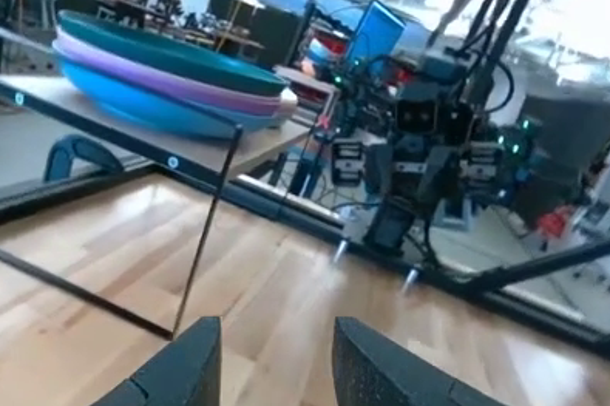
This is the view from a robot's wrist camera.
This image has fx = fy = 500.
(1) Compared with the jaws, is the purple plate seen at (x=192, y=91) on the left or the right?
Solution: Left
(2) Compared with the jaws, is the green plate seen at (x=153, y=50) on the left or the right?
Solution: Left
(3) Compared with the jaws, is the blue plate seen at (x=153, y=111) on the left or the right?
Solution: Left
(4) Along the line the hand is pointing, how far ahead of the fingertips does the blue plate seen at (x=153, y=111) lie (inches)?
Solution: 10.9 in
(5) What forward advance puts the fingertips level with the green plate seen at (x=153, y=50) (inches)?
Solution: 10.6 in
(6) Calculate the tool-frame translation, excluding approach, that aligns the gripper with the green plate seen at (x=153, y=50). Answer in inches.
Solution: Left by 2.7 in and up by 2.7 in
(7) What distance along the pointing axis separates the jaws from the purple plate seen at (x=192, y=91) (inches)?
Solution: 10.8 in
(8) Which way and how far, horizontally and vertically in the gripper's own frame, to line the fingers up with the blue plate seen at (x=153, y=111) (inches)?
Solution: Left by 2.8 in and up by 1.1 in
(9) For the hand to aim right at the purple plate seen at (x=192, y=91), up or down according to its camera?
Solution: Up
